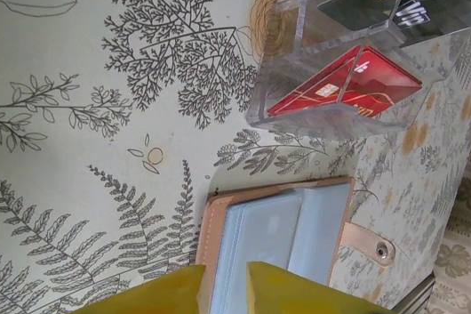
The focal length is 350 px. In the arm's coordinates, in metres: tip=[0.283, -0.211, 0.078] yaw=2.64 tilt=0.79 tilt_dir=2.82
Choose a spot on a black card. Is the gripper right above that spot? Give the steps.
Black card: pixel (437, 6)
Where the gripper would land: (113, 206)
Gap right in the image ≈ 0.145 m
Gap up in the image ≈ 0.074 m
Image right, in the arm's axes = (cos(yaw), sin(yaw)) = (cos(2.64), sin(2.64)) = (-0.877, 0.481)
Image up, in the arm's axes = (-sin(yaw), cos(yaw)) = (-0.481, -0.877)
Move = gap right × image right + gap up × image up = 0.145 × (-0.877, 0.481) + 0.074 × (-0.481, -0.877) = (-0.163, 0.005) m
New position = tip + move = (0.283, -0.211) + (-0.163, 0.005) = (0.120, -0.206) m
Length of the move = √((-0.163)² + 0.005²) = 0.163 m
Lined up (within 0.02 m)? 0.163 ≥ 0.02, so no
